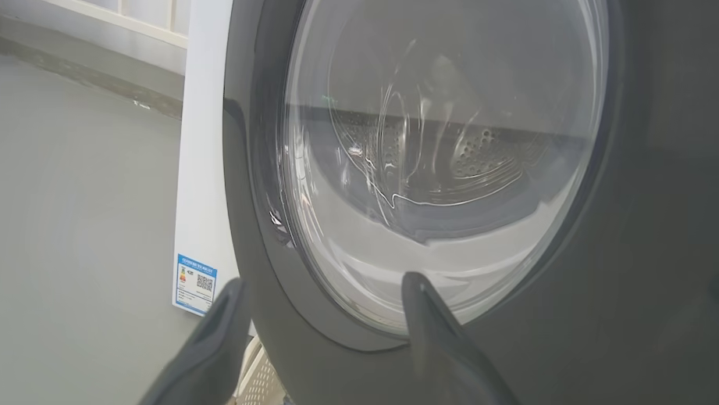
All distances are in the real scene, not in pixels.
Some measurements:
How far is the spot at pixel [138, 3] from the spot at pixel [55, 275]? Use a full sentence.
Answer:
Between the spot at pixel [138, 3] and the spot at pixel [55, 275], the distance is 113.8 cm.
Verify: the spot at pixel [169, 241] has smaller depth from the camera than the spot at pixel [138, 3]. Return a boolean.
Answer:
True
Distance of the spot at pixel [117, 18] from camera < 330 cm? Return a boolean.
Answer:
True
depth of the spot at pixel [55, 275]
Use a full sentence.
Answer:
As far as I can tell, the spot at pixel [55, 275] is 62.9 cm from the camera.
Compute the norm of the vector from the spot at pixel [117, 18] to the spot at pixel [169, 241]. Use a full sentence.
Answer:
Taking depth into account, the spot at pixel [117, 18] and the spot at pixel [169, 241] are 107.7 cm apart.
